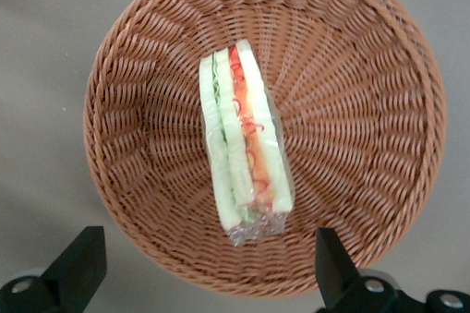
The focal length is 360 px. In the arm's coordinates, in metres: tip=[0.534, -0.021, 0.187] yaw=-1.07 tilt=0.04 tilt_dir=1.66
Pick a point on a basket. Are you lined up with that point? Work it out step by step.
Basket: pixel (366, 78)
Spot straight below the gripper: (224, 183)
Gap right in the image ≈ 0.121 m
Gap up in the image ≈ 0.063 m
Image right, in the arm's axes = (cos(yaw), sin(yaw)) = (cos(-1.07), sin(-1.07)) = (0.480, -0.877)
Image up, in the arm's axes = (-sin(yaw), cos(yaw)) = (0.877, 0.480)
Move = gap right × image right + gap up × image up = 0.121 × (0.480, -0.877) + 0.063 × (0.877, 0.480) = (0.113, -0.076) m
Target = tip + move = (0.534, -0.021) + (0.113, -0.076) = (0.647, -0.097) m
Length of the move = √(0.113² + (-0.076)²) = 0.136 m
Lined up (within 0.02 m)? 0.136 ≥ 0.02, so no
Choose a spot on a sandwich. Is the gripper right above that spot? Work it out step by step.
Sandwich: pixel (245, 141)
Spot straight below the gripper: (224, 183)
Gap right in the image ≈ 0.013 m
Gap up in the image ≈ 0.025 m
Image right, in the arm's axes = (cos(yaw), sin(yaw)) = (cos(-1.07), sin(-1.07)) = (0.480, -0.877)
Image up, in the arm's axes = (-sin(yaw), cos(yaw)) = (0.877, 0.480)
Move = gap right × image right + gap up × image up = 0.013 × (0.480, -0.877) + 0.025 × (0.877, 0.480) = (0.028, 0.001) m
Target = tip + move = (0.534, -0.021) + (0.028, 0.001) = (0.562, -0.020) m
Length of the move = √(0.028² + 0.001²) = 0.028 m
Lined up (within 0.02 m)? 0.028 ≥ 0.02, so no
